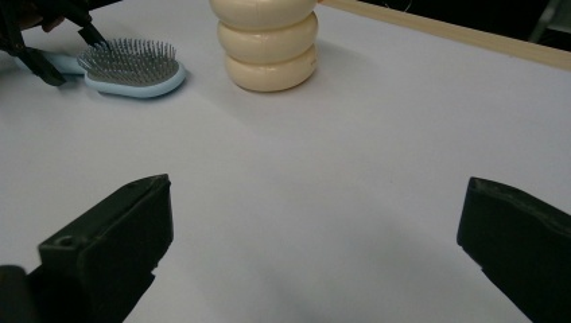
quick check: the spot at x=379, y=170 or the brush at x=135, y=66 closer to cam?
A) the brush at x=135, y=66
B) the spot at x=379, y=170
B)
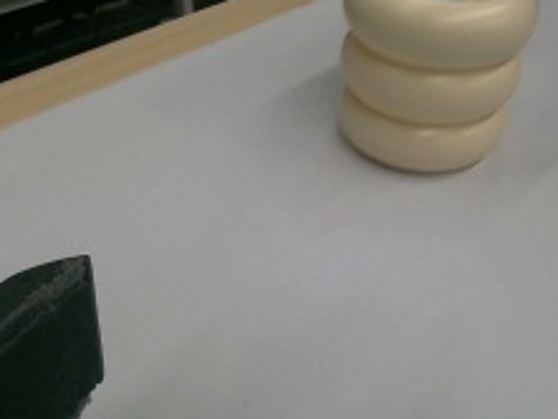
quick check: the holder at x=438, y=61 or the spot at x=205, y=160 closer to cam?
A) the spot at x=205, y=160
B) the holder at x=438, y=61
B)
